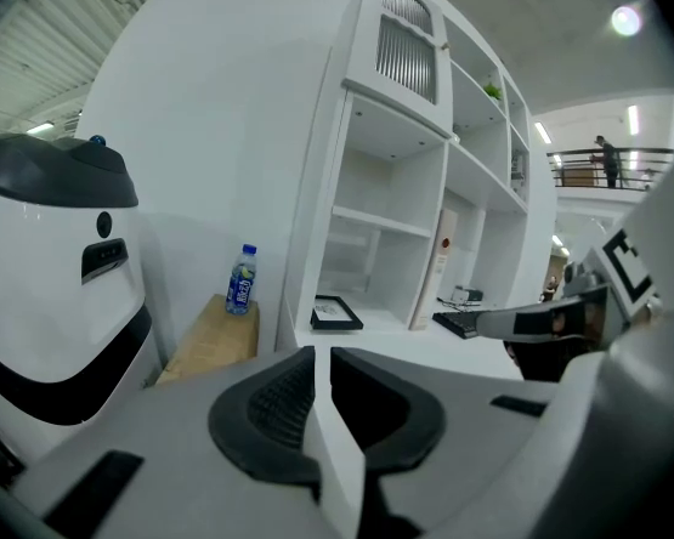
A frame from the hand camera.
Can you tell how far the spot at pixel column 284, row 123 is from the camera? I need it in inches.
19.8 inches
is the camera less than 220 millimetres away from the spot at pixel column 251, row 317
no
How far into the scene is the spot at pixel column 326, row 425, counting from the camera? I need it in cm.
18.4 centimetres
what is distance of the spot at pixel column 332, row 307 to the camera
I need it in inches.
17.8 inches
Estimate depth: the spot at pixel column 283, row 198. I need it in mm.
567 millimetres
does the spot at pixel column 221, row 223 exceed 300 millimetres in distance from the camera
yes
